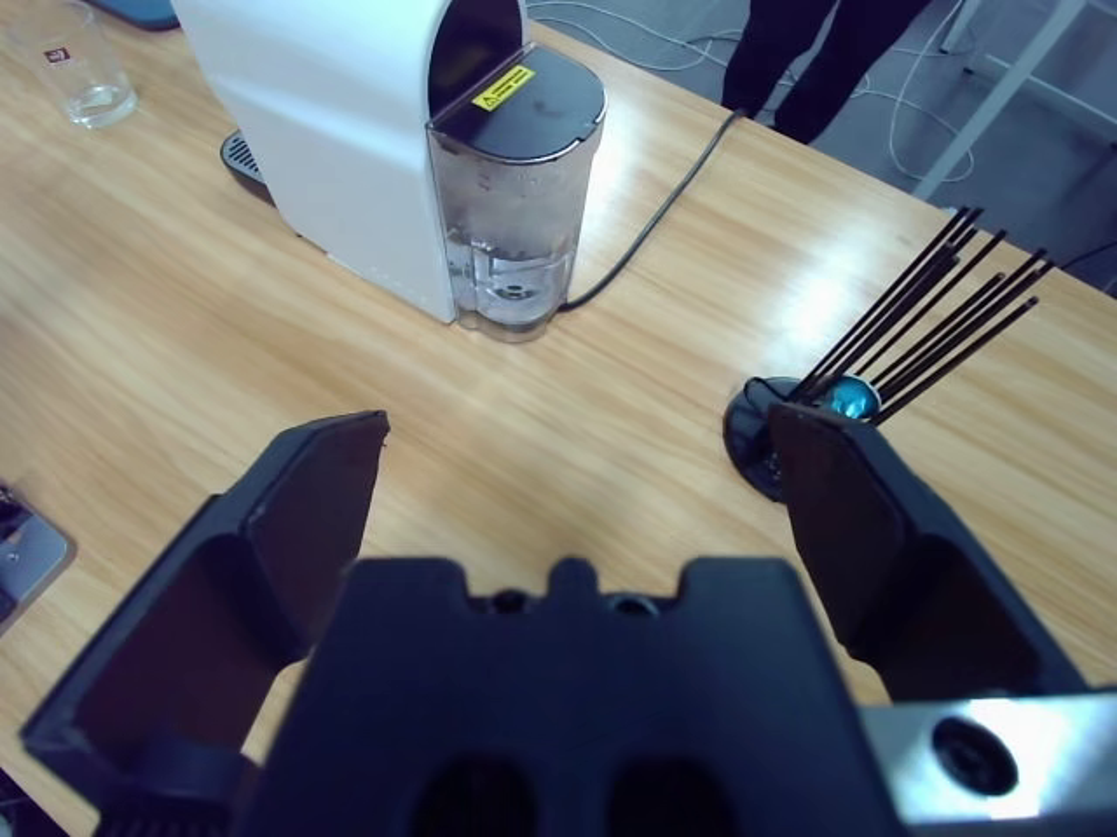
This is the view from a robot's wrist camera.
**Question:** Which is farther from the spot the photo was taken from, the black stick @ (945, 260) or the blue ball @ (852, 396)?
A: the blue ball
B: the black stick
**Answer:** A

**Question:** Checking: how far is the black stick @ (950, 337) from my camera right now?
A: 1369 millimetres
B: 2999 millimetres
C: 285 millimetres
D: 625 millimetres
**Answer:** C

